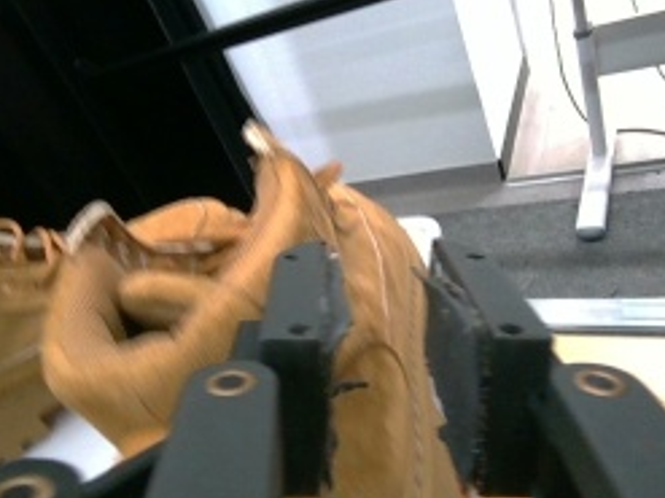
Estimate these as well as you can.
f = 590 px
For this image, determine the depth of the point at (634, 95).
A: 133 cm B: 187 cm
B
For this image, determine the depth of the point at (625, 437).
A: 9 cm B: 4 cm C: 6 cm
C
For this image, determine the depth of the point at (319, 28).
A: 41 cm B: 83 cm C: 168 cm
C
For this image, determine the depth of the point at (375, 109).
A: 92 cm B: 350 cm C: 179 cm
C
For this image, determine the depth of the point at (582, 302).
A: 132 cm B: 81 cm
A
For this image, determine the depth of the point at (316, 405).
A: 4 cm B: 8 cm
B
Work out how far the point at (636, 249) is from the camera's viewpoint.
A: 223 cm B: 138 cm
B
